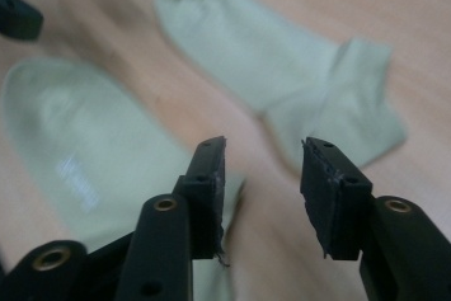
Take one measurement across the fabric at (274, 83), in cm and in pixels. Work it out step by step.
Real span ~ 15.5 cm
Opposite edges: (182, 51), (403, 129)
Span in the image = sqrt((403 - 182)**2 + (129 - 51)**2) = 234 px
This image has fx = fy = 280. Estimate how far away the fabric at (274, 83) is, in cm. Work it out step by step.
Distance = focal length * real span / span in the image = 280 * 15.5 / 234 = 18.5 cm
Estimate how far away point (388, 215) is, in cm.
6.6
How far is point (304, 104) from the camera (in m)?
0.172
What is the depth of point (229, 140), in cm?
17.0
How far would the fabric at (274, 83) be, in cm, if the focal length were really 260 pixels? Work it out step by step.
Distance = focal length * real span / span in the image = 260 * 15.5 / 234 = 17.2 cm
